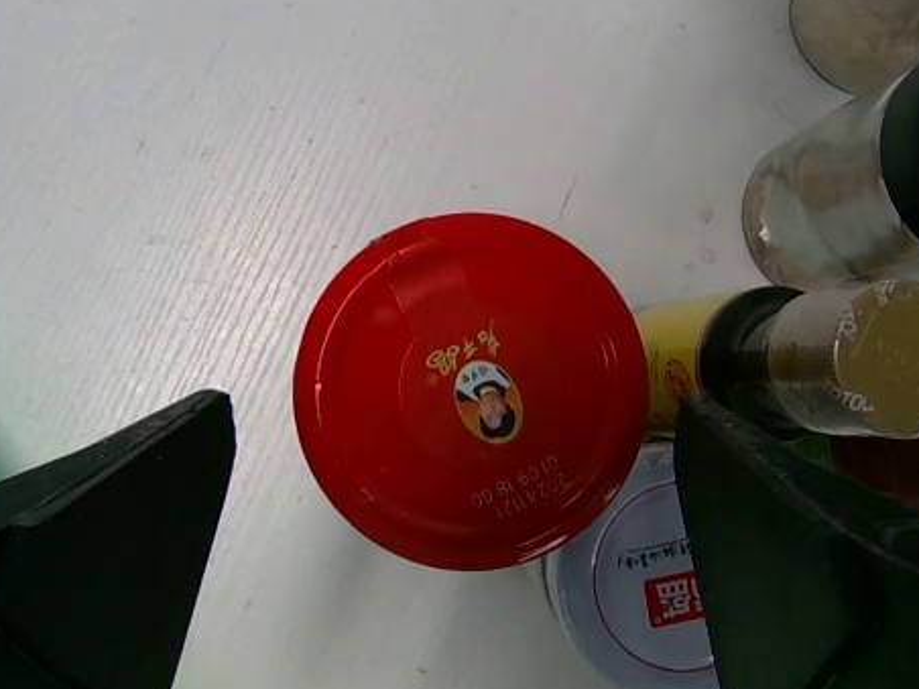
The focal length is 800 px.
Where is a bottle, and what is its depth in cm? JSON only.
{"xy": [875, 358], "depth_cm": 13.7}
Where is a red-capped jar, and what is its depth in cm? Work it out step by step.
Position in the image: (474, 368)
Edges: (345, 266), (597, 517)
Apparent span = √((597 − 345)² + (517 − 266)²) = 356 px
Actual span ≈ 6.5 cm
Distance = focal length × actual span / apparent span = 800 × 6.5 / 356 = 14.6 cm
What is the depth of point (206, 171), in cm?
27.6
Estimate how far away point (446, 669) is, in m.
0.272
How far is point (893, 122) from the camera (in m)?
0.206
